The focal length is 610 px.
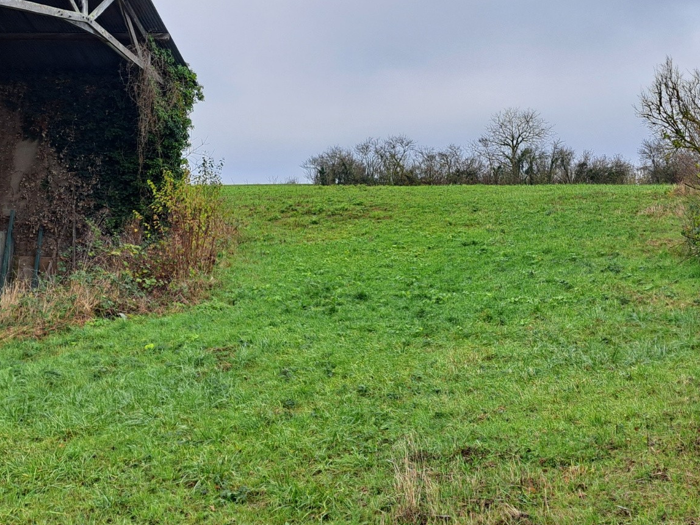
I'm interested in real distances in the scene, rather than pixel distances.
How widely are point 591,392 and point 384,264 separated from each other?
748 cm

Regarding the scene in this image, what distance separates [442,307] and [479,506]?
5.81 meters

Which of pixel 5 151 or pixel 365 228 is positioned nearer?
pixel 5 151

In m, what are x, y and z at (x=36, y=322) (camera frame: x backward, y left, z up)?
(-9.11, 4.42, -0.83)

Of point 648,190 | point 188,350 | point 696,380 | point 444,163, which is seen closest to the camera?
point 696,380

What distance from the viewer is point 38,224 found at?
13671 millimetres

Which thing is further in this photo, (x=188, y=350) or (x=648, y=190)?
(x=648, y=190)

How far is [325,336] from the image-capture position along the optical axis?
8370mm

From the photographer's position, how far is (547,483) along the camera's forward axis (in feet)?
13.6

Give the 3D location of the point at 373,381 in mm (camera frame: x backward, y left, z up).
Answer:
(-6518, -254, -1233)

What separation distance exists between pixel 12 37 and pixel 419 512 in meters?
12.8

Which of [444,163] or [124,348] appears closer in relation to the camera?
[124,348]

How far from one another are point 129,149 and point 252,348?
7.48 metres

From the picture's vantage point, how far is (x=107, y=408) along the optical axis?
5930 mm

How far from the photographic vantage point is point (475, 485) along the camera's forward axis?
4.19 m

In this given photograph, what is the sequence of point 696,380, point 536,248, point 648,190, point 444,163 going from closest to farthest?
point 696,380 < point 536,248 < point 648,190 < point 444,163

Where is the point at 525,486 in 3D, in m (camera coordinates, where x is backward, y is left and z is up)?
(-4.15, -1.17, -1.48)

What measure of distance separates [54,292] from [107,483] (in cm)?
633

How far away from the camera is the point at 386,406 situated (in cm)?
580

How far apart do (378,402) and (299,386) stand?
96 centimetres

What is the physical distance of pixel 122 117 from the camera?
44.1ft

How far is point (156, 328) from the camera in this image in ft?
29.4

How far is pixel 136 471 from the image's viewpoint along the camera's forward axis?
470 cm
